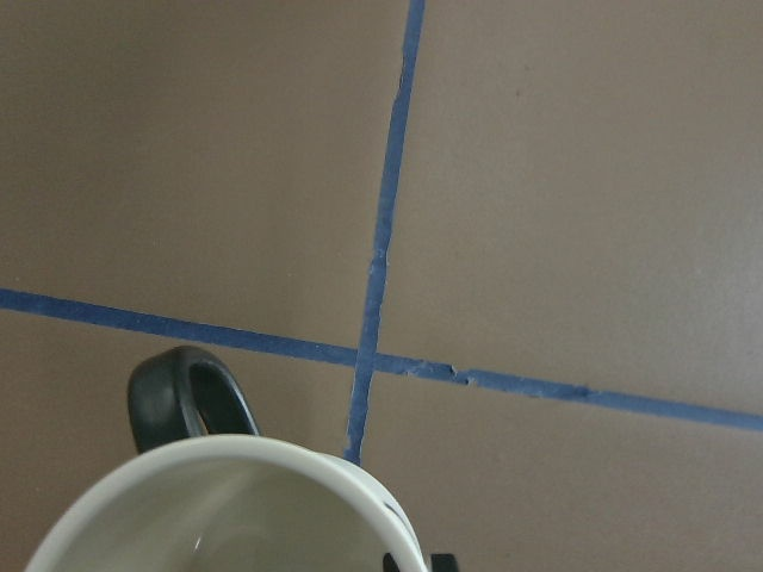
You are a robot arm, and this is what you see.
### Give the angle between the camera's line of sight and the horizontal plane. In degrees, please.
74

